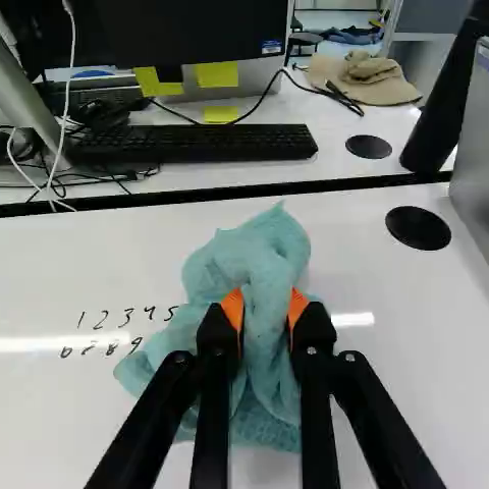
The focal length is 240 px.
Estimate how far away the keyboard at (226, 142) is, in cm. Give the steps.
Actual span ≈ 42.4 cm
Endpoints: (74, 146), (314, 141)
Span in the image = √((314 − 74)² + (146 − 141)²) = 240 px
Depth = focal length × actual span / span in the image = 240 × 42.4 / 240 = 42.4 cm
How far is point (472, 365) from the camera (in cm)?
23.5
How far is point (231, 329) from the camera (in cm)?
12.6
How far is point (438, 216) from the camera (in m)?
0.365
